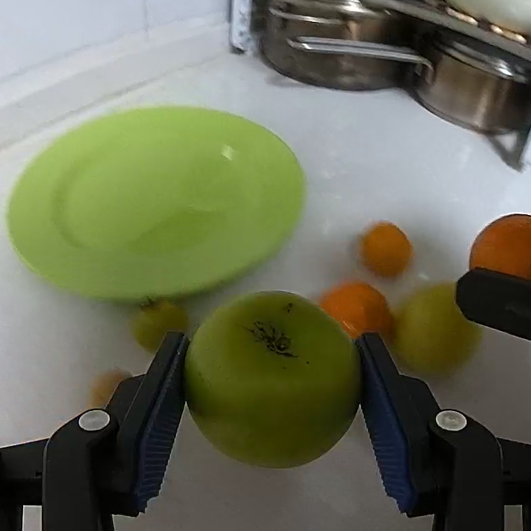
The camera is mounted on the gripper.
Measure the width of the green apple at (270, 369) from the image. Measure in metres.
About 0.044 metres across.
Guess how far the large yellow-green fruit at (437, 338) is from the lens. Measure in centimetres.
Roughly 19.0 centimetres from the viewpoint.
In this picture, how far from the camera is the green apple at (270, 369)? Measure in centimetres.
9.5 centimetres, roughly.
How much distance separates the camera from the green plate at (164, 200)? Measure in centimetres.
30.2 centimetres or so.
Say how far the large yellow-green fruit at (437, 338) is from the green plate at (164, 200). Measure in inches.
The distance is about 8.3 inches.
